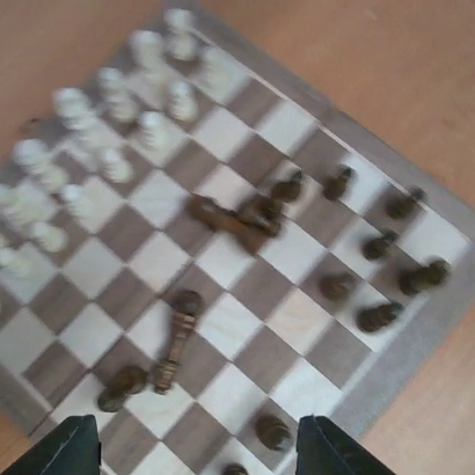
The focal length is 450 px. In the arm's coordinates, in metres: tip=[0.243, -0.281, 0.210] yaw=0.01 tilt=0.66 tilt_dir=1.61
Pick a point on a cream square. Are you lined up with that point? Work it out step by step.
Cream square: pixel (231, 396)
Where the gripper would land, going straight down: (206, 405)
Gap right in the picture: about 0.015 m
Gap up in the picture: about 0.005 m
Picture right, in the arm's axes = (cos(yaw), sin(yaw)) = (cos(0.01), sin(0.01)) = (1.000, 0.010)
Picture up, in the arm's axes = (-sin(yaw), cos(yaw)) = (-0.010, 1.000)
Move = gap right * picture right + gap up * picture up = 0.015 * (1.000, 0.010) + 0.005 * (-0.010, 1.000) = (0.015, 0.005) m
Target = tip + move = (0.243, -0.281) + (0.015, 0.005) = (0.258, -0.276) m
Length of the move = sqrt(0.015^2 + 0.005^2) = 0.016 m
Lined up (within 0.02 m)? 0.016 < 0.02, so yes
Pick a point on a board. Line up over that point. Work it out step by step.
Board: pixel (283, 352)
Where the gripper would land, going straight down: (206, 405)
Gap right in the picture: about 0.046 m
Gap up in the picture: about 0.031 m
Picture right, in the arm's axes = (cos(yaw), sin(yaw)) = (cos(0.01), sin(0.01)) = (1.000, 0.010)
Picture up, in the arm's axes = (-sin(yaw), cos(yaw)) = (-0.010, 1.000)
Move = gap right * picture right + gap up * picture up = 0.046 * (1.000, 0.010) + 0.031 * (-0.010, 1.000) = (0.046, 0.031) m
Target = tip + move = (0.243, -0.281) + (0.046, 0.031) = (0.289, -0.250) m
Length of the move = sqrt(0.046^2 + 0.031^2) = 0.055 m
Lined up before the move (within 0.02 m)? 0.055 >= 0.02, so no
